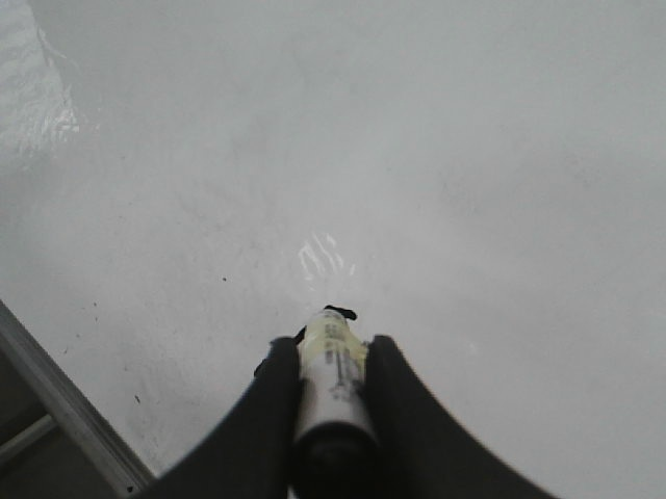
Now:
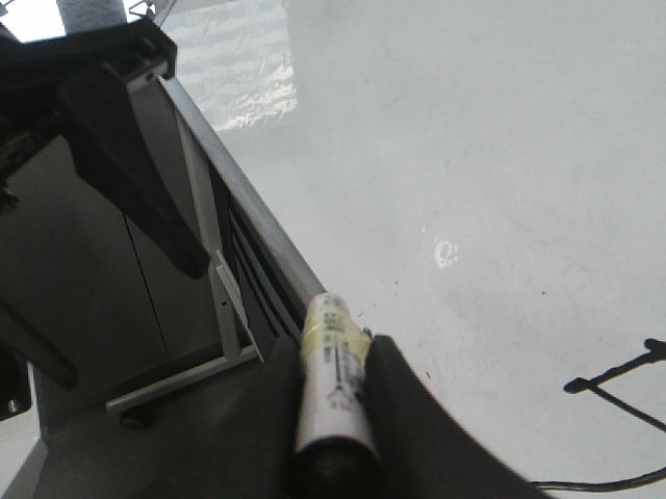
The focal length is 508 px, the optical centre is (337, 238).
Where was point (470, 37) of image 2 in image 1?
[125, 19]
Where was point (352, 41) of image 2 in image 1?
[17, 39]
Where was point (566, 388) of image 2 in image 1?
[256, 373]
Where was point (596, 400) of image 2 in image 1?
hidden
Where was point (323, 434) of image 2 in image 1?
moved
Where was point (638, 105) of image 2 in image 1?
[273, 68]
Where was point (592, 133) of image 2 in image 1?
[241, 103]
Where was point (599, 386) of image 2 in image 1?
hidden
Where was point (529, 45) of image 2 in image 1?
[176, 19]
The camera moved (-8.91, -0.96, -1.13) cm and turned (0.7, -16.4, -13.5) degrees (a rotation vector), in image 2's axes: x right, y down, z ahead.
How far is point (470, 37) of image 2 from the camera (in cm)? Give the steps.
Same point in image 1: (125, 19)
Lens distortion: small
With the camera's turn undone = (125, 19) rotated by (-0.7, 16.4, 13.5) degrees = (332, 15)
Disparity in x = 332 - 470 = -138 px
Pixels from centre = 332 - 337 = -5 px
Depth = (focal length × move right - pixels from centre × move ahead) / disparity = (508 × (-8.91) - (-5) × (-1.13)) / (-138) = (-4526.28 - 5.65) / (-138) = -4531.93 / (-138) = 32.8 cm
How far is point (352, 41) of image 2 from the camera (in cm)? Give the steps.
Same point in image 1: (17, 39)
Lens distortion: small
With the camera's turn undone = (17, 39) rotated by (-0.7, 16.4, 13.5) degrees = (239, 22)
Disparity in x = 239 - 352 = -113 px
Pixels from centre = 239 - 337 = -98 px
Depth = (focal length × move right - pixels from centre × move ahead) / disparity = (508 × (-8.91) - (-98) × (-1.13)) / (-113) = (-4526.28 - 110.74) / (-113) = -4637.02 / (-113) = 41.0 cm
